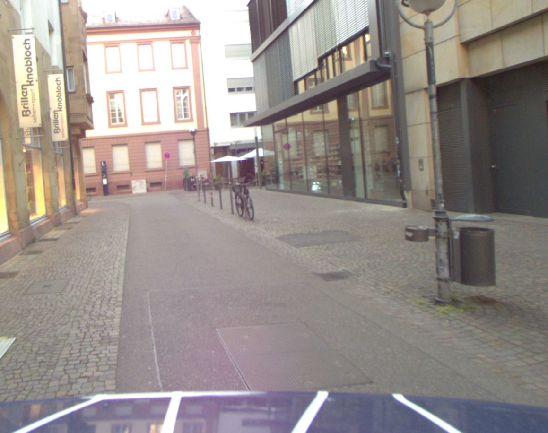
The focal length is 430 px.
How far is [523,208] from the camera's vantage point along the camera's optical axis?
408 inches

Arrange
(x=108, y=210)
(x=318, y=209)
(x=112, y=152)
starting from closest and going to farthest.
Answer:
(x=318, y=209) → (x=108, y=210) → (x=112, y=152)

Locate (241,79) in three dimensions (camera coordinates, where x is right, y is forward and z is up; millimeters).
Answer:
(-3032, 35449, 11441)

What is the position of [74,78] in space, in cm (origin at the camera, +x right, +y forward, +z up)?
(-851, 1642, 579)

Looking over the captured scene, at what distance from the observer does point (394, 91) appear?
1237 centimetres

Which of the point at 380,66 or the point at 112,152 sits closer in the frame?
the point at 380,66

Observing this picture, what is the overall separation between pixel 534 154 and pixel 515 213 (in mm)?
1365

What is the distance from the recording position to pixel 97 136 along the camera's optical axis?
32.0m

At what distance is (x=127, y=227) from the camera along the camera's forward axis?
42.2ft

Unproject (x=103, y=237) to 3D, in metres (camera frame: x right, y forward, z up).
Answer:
(-4.70, 11.05, -0.60)

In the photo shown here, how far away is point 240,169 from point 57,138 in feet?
90.9

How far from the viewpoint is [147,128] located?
33.3 m

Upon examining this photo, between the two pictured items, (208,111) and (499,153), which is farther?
(208,111)

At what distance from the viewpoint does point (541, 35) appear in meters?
8.86

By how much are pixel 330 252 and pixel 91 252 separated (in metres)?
4.99

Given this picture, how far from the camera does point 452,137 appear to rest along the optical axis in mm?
11414

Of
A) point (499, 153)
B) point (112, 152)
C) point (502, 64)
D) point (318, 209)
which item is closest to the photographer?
point (502, 64)

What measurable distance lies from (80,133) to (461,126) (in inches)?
548

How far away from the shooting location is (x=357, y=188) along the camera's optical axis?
15638mm

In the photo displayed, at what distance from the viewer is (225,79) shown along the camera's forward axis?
3493 cm

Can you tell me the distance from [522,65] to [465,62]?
4.34ft

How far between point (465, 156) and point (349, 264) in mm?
5087

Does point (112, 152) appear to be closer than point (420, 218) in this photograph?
No
